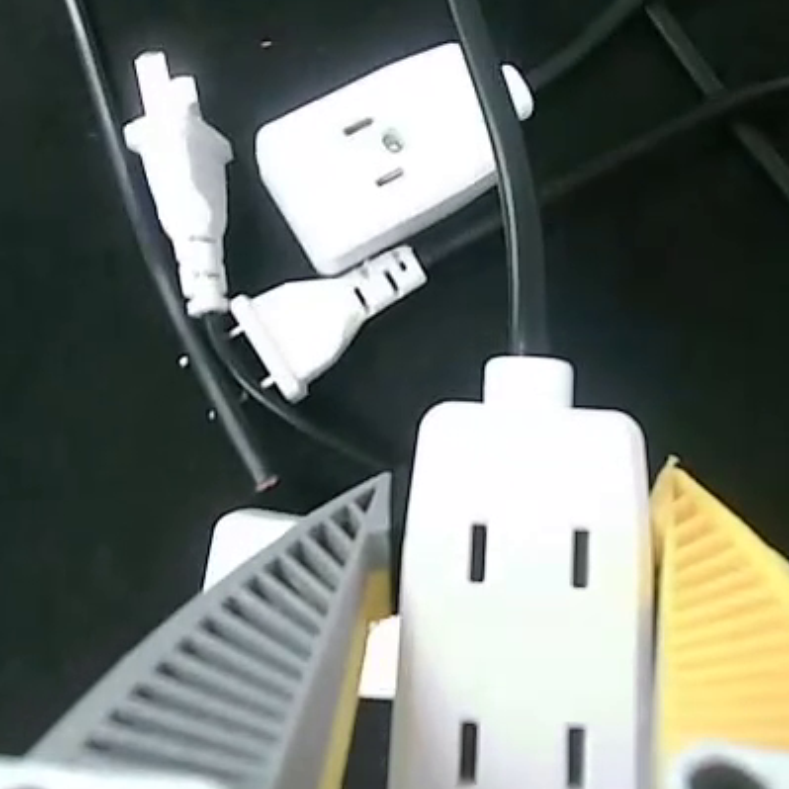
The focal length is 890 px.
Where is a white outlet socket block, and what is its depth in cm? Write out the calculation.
Location: (521, 718)
Edges: (399, 597), (650, 604)
Size in pixels = sqrt((650 - 399)**2 + (604 - 597)**2) = 251 px
Real size ~ 3.2 cm
Distance from the camera = focal length * real size / size in pixels = 890 * 3.2 / 251 = 11.3 cm
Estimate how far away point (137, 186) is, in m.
0.18
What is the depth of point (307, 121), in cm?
16.9
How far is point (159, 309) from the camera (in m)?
0.18
